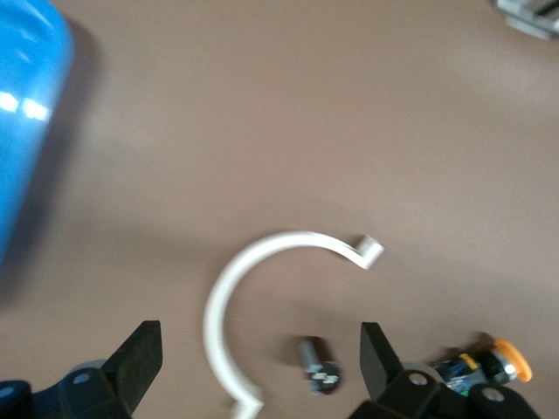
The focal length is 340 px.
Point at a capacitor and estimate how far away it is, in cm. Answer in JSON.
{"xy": [323, 371], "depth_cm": 26.8}
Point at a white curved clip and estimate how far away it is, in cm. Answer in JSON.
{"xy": [247, 394], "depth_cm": 29.0}
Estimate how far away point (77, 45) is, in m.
0.280
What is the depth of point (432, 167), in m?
0.312
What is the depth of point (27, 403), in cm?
9.8
